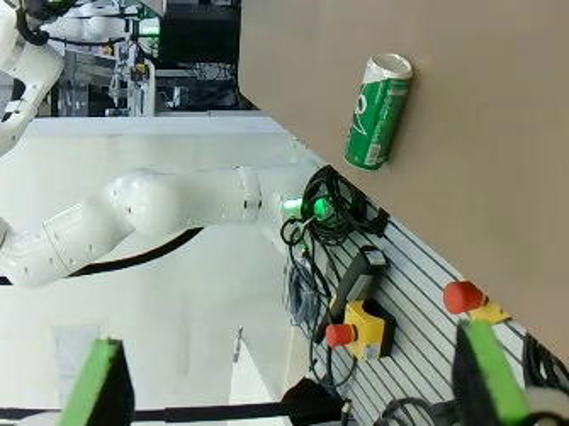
Input: closer to camera: the point at (556, 124) or the point at (189, 179)?
Output: the point at (556, 124)
Input: closer to camera: the point at (399, 99) or the point at (141, 348)?
Output: the point at (399, 99)
Input: Tell me the distance between the camera and the point at (150, 343). Report lengths in centimeters. No need to be exact. Write numbers in words.
Output: two hundred sixteen centimetres
